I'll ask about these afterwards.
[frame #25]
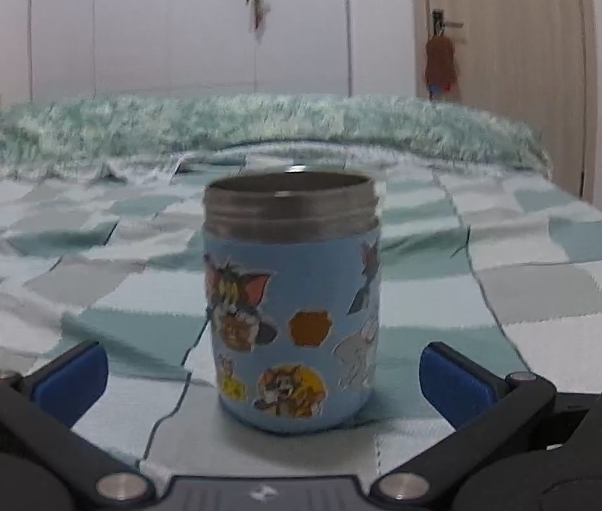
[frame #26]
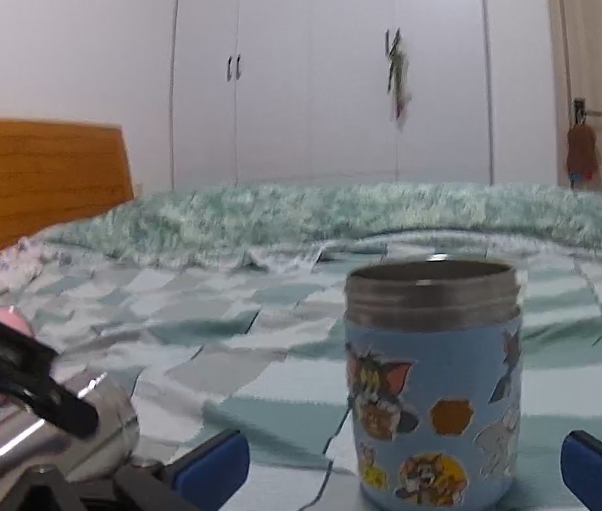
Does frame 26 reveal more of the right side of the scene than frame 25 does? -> No
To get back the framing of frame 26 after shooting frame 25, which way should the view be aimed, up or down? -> Up
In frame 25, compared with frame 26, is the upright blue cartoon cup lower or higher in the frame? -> Higher
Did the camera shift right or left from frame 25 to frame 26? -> Left
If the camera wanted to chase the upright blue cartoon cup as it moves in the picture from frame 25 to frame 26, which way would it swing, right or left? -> Right
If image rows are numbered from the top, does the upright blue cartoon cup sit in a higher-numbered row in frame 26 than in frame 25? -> Yes
